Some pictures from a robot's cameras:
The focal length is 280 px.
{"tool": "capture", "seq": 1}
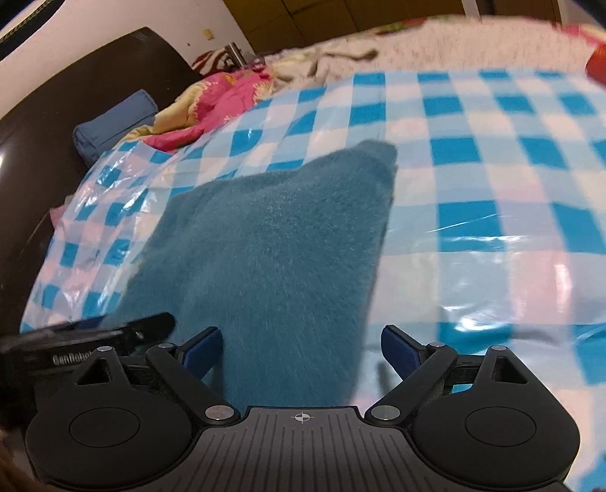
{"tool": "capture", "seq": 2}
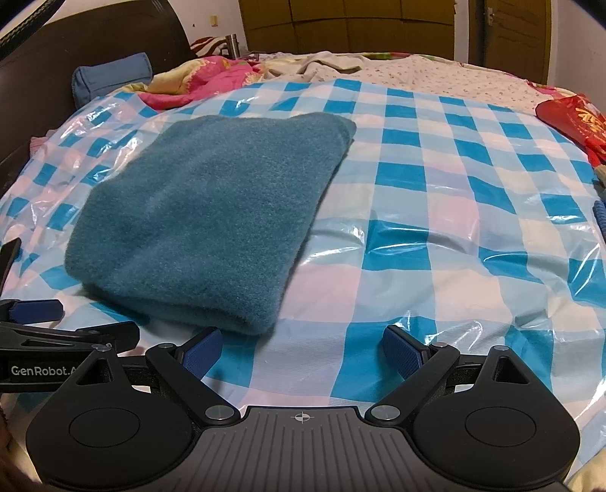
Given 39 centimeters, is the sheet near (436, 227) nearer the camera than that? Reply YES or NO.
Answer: YES.
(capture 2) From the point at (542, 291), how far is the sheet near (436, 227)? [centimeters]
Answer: 11.3 centimeters.
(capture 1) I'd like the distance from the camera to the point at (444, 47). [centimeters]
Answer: 44.8 centimeters.
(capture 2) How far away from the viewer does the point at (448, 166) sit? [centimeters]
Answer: 29.9 centimeters.
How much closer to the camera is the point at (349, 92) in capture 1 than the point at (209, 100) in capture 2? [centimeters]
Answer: 12.3 centimeters.
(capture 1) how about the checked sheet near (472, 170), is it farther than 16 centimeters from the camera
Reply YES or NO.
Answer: YES.
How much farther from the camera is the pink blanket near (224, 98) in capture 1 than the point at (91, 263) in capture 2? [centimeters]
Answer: 48.7 centimeters.
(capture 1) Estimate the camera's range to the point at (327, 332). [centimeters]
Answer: 13.9 centimeters.
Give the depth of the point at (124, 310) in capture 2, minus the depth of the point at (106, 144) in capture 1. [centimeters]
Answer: -49.1 centimeters.
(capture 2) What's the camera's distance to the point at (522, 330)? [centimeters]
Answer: 14.8 centimeters.
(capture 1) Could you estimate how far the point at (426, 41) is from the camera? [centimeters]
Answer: 44.3 centimeters.
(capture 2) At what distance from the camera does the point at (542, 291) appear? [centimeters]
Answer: 16.5 centimeters.
